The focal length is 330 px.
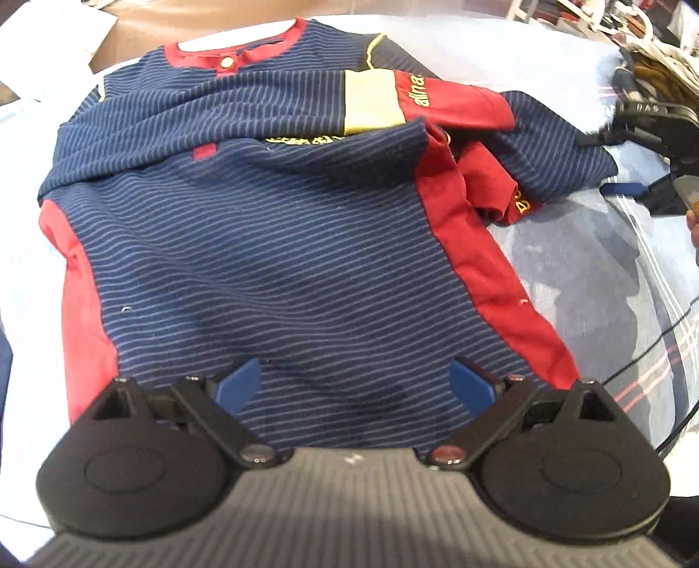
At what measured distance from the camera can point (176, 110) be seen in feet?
0.681

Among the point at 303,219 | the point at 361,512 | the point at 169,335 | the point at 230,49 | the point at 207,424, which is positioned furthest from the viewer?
the point at 230,49

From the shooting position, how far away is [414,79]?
9.59 inches

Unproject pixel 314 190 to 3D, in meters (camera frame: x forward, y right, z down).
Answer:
(0.209, -0.028, -0.060)

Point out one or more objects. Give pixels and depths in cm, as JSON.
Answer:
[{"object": "blue blanket", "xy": [612, 280], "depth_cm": 21.0}, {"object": "whole small shirt", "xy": [271, 244], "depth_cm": 19.3}]

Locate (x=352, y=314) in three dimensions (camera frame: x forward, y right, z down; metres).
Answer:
(0.185, -0.002, 0.020)

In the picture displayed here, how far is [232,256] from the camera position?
188 mm

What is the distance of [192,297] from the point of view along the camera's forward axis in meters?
0.168

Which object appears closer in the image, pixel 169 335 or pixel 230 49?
pixel 169 335

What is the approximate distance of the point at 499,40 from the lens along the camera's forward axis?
0.260 m

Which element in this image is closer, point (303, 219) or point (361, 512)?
point (361, 512)

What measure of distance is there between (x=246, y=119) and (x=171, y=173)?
0.070 metres

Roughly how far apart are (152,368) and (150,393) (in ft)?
0.300

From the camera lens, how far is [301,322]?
177 mm

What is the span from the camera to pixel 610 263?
0.215 m

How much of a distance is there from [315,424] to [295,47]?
32.3cm

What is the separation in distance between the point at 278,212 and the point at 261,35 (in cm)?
24.4

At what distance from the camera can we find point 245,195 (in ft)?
0.672
